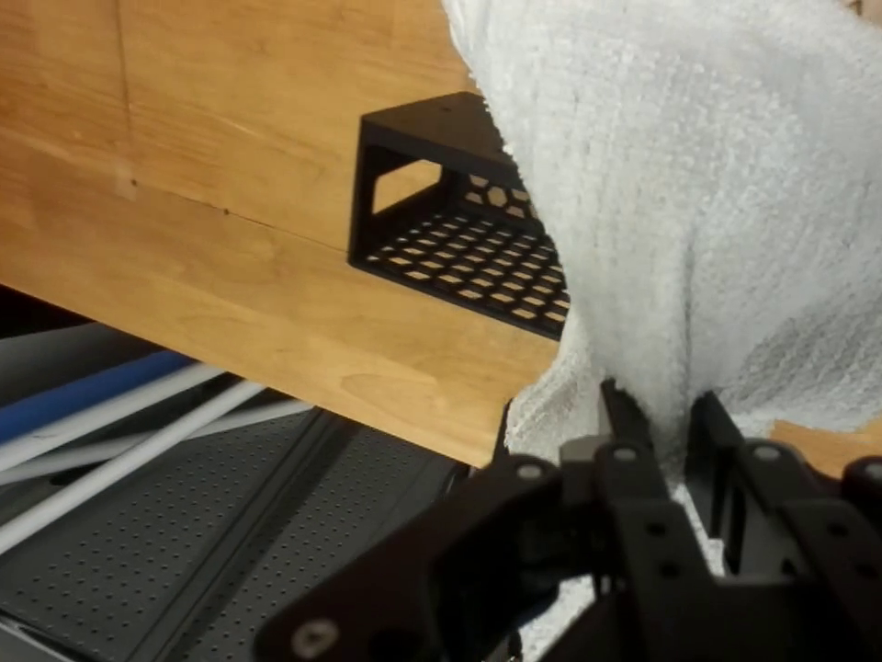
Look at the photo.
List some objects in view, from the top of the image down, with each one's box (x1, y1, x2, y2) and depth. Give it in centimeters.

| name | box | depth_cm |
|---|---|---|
| black perforated holder | [349, 93, 570, 339] | 40.0 |
| black perforated metal panel | [461, 176, 543, 234] | 42.9 |
| black perforated metal panel | [365, 213, 570, 338] | 37.5 |
| black perforated metal panel | [173, 428, 455, 662] | 133.1 |

